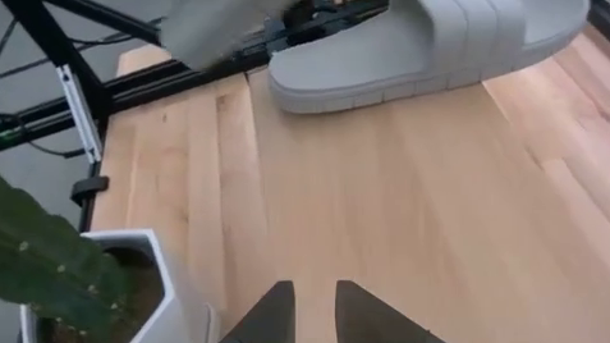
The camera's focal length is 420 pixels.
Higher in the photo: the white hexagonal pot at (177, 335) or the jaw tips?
the jaw tips
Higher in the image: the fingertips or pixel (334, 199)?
pixel (334, 199)
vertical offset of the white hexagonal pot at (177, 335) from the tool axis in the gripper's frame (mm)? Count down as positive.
+150
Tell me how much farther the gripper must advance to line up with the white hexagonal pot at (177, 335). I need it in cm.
19.0
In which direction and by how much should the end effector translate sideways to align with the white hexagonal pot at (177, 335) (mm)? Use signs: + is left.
+95
